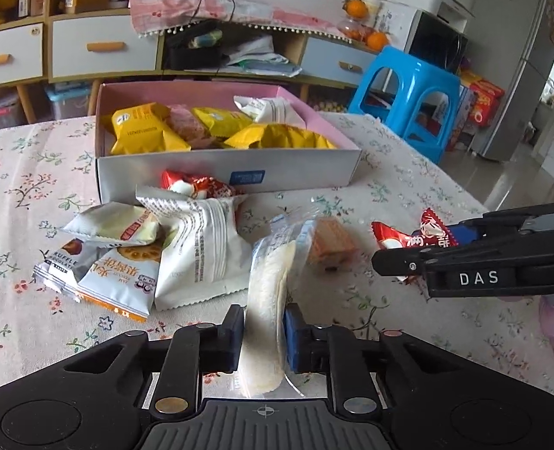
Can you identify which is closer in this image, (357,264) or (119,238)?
(119,238)

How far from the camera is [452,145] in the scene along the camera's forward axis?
168.1cm

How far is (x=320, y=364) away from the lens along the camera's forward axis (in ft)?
0.312

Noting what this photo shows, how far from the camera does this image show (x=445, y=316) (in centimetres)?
22.6

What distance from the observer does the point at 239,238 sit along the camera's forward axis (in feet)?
0.598

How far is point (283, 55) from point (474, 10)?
1489 mm

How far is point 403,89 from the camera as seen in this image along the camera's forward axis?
102.2cm

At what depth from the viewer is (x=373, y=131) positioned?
0.535m

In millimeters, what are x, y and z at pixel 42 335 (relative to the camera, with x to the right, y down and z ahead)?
(-138, 64, 144)

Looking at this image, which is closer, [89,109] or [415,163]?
[415,163]

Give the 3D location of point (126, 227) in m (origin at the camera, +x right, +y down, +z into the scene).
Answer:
(-0.095, 0.001, 0.187)

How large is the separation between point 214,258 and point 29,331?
0.411 feet

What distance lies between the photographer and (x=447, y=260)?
0.147m

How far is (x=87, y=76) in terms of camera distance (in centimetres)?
83.8

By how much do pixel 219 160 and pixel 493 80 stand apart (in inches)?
81.99

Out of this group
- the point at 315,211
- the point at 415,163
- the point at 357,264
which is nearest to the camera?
the point at 357,264

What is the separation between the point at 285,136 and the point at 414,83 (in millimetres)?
936
